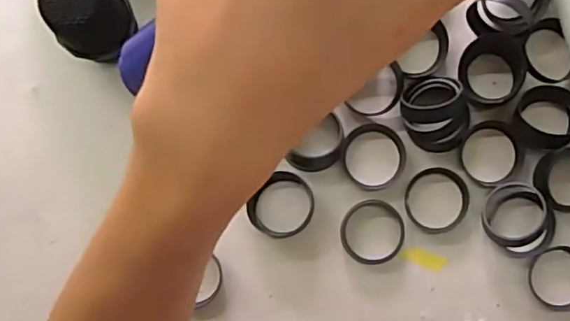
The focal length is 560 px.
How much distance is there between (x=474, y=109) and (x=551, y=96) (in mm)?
51

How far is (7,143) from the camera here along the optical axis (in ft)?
1.367

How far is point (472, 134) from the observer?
377mm

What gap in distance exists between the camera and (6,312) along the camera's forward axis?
1.329 ft

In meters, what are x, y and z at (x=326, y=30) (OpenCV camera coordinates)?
(0.013, -0.036, 0.165)

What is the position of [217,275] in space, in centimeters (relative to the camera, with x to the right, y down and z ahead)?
(-4.3, 7.9, 38.3)

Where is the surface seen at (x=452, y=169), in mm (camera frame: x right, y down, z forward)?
(117, 6, 371)

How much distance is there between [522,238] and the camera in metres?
0.351

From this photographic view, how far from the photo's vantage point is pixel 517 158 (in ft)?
1.215

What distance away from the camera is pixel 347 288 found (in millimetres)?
372

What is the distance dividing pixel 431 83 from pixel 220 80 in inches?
9.09

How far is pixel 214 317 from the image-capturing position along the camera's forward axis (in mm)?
383

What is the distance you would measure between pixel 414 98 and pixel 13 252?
11.45 inches

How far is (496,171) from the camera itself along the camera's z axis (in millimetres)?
369

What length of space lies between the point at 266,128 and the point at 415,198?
0.735ft

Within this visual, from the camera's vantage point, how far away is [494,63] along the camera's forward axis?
385 millimetres
